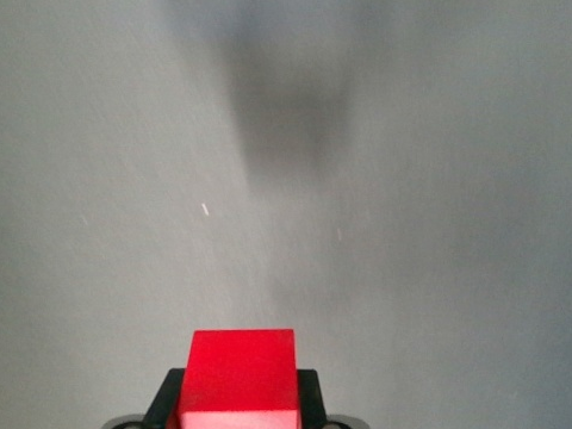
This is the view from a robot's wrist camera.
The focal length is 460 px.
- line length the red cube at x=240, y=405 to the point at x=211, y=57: 136 mm
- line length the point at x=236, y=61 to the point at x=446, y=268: 149 mm
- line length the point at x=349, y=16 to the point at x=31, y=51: 131 mm
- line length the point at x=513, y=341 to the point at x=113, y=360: 239 mm
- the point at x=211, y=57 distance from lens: 192 mm
